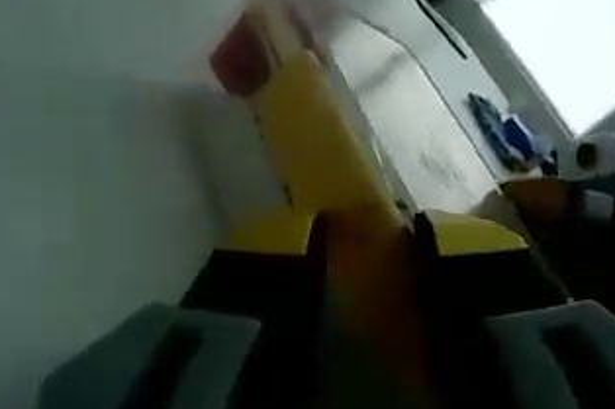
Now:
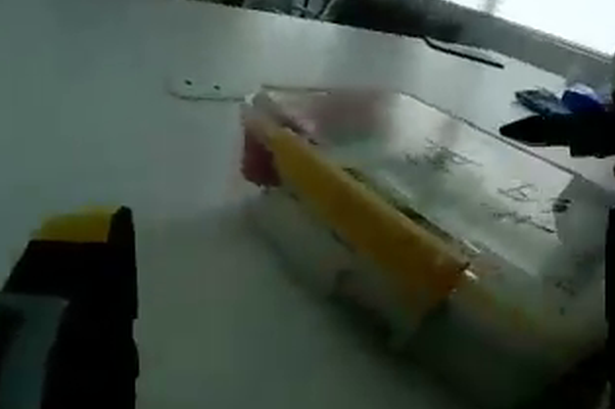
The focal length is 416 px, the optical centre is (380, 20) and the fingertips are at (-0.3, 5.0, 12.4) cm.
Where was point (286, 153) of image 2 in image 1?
[291, 80]
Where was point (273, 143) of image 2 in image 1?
[283, 62]
